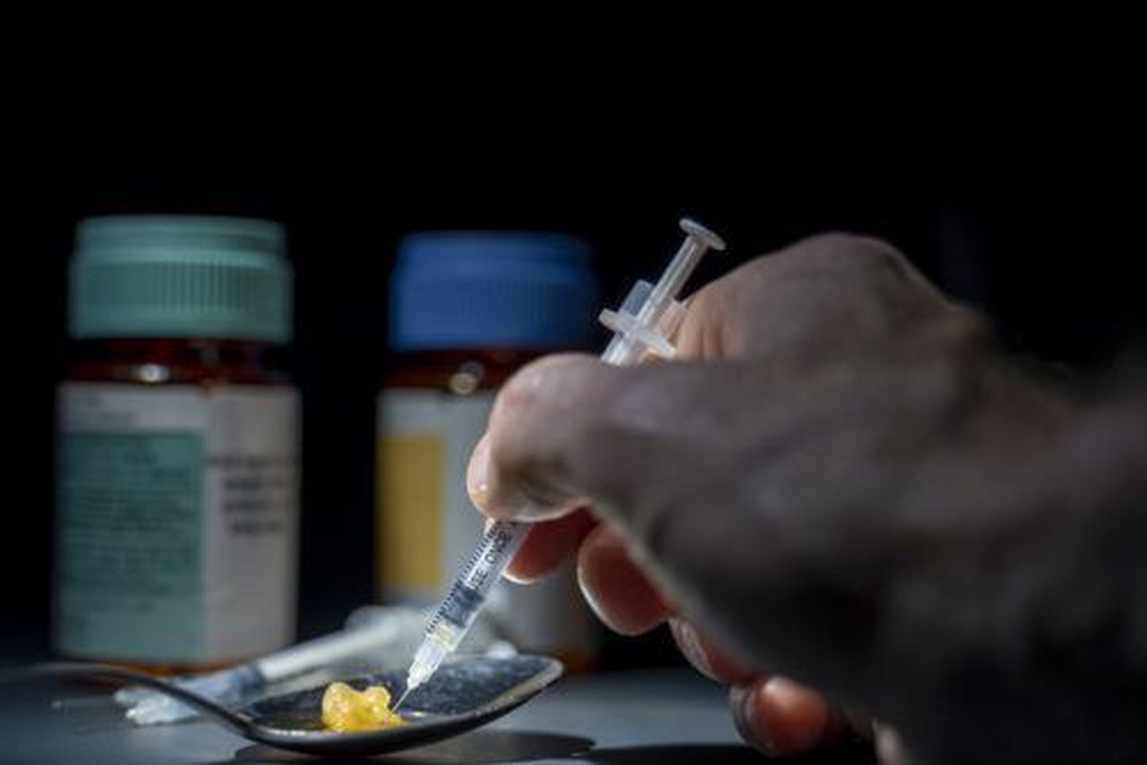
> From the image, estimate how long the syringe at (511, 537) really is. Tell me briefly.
It comes to about 4.5 inches.
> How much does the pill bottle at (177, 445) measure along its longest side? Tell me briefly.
4.0 inches or so.
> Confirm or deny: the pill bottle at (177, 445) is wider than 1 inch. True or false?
true
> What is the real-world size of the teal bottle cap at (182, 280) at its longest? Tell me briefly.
Roughly 2.0 inches at its longest.
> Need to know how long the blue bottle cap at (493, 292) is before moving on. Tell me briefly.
I'd put the blue bottle cap at (493, 292) at 1.9 inches.
